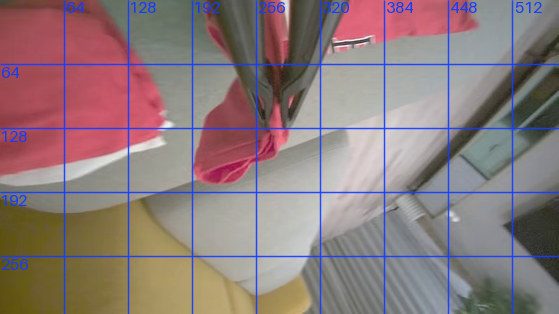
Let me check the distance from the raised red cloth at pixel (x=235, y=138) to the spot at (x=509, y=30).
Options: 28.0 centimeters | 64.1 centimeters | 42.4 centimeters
64.1 centimeters
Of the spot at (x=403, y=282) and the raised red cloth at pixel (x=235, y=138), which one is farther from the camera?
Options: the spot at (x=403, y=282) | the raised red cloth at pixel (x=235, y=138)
the spot at (x=403, y=282)
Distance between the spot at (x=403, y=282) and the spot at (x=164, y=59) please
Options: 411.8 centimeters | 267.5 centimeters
411.8 centimeters
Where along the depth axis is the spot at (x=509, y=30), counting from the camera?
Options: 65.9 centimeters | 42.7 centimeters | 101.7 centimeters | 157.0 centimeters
42.7 centimeters
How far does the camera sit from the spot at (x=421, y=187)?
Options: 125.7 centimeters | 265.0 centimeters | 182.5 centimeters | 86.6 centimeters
265.0 centimeters
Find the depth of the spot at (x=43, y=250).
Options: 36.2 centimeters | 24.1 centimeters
36.2 centimeters
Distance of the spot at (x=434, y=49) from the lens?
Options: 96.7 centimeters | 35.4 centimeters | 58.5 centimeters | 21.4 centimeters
35.4 centimeters
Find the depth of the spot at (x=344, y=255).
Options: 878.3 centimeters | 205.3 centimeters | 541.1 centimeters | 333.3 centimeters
333.3 centimeters
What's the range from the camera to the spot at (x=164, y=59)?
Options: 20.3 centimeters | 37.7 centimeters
20.3 centimeters
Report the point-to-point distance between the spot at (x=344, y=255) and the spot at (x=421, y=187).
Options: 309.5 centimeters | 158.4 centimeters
158.4 centimeters
